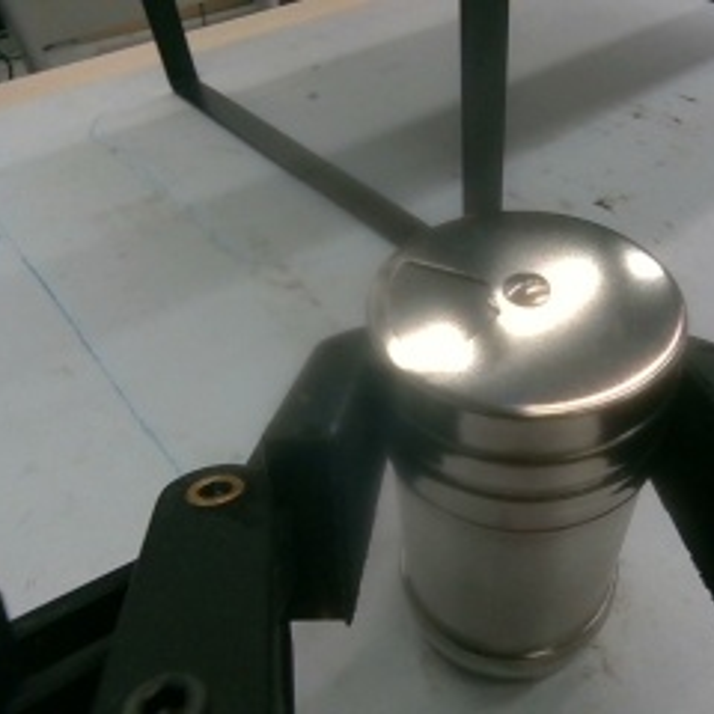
Query: Would you mind estimating how wide the shiny steel canister is? Measure in meters. Just the number.
Result: 0.028
Query: How far does the shiny steel canister lie from the point of view of this shot? Measure in meters. Just the number.
Result: 0.069
